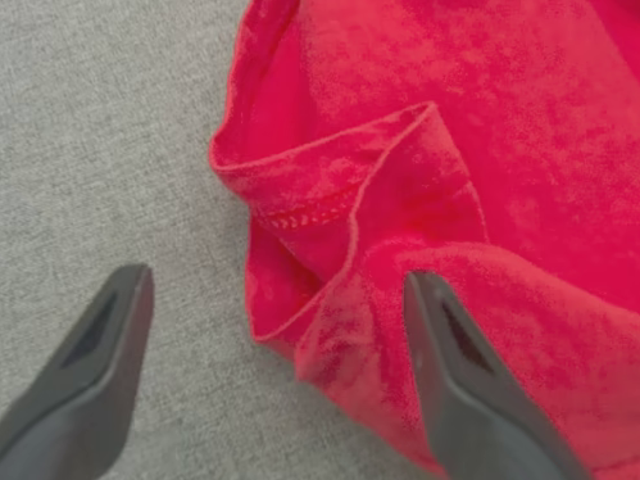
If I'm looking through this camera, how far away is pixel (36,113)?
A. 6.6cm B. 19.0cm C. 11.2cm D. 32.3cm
B. 19.0cm
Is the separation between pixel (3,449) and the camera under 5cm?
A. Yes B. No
B. No
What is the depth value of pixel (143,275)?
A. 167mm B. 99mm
B. 99mm
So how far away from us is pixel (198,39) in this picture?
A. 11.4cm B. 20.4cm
B. 20.4cm
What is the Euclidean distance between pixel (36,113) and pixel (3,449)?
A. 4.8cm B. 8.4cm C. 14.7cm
C. 14.7cm
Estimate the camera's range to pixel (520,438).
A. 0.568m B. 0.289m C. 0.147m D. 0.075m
D. 0.075m
